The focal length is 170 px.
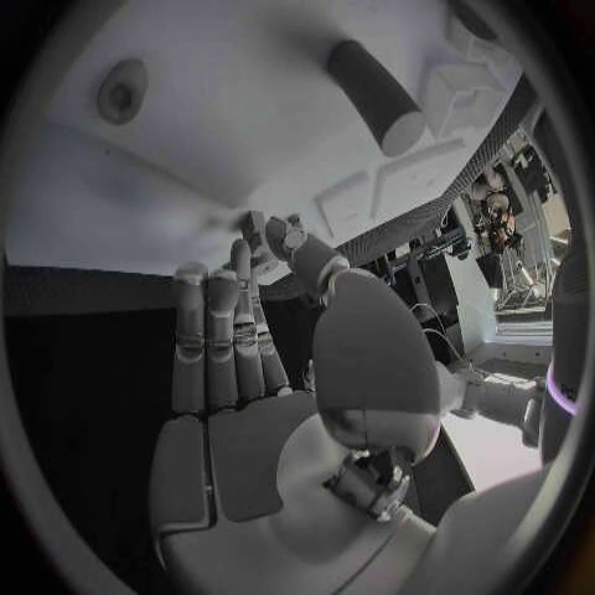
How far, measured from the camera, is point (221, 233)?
0.136m

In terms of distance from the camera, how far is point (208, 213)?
0.107 m

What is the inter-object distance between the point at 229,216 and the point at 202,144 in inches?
2.71

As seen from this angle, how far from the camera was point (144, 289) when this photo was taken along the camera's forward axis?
0.153m

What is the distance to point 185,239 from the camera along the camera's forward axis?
0.119m

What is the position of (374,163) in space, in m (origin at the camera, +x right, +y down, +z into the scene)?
(0.070, -0.092, 0.116)

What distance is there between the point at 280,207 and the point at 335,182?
0.051m

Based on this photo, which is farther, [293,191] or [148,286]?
[148,286]

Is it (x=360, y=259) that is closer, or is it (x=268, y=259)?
(x=268, y=259)

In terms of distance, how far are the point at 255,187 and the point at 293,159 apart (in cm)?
3.0

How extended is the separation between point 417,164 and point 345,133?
9.8 cm

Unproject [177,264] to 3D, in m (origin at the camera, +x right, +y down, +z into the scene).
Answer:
(-0.118, -0.026, 0.145)

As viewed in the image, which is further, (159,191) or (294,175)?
(294,175)

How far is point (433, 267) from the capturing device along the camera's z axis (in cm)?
94.3

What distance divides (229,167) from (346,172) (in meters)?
0.096

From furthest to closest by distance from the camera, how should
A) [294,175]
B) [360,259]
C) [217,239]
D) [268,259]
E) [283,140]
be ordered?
[360,259] → [268,259] → [217,239] → [294,175] → [283,140]

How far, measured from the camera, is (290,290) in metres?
0.546

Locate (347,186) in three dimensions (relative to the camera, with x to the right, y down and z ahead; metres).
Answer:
(0.048, -0.078, 0.131)

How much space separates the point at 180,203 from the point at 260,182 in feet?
0.174

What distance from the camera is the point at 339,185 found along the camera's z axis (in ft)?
0.435

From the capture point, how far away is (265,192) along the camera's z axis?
0.374ft

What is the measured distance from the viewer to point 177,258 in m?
0.135

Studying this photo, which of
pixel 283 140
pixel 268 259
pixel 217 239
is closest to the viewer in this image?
pixel 283 140
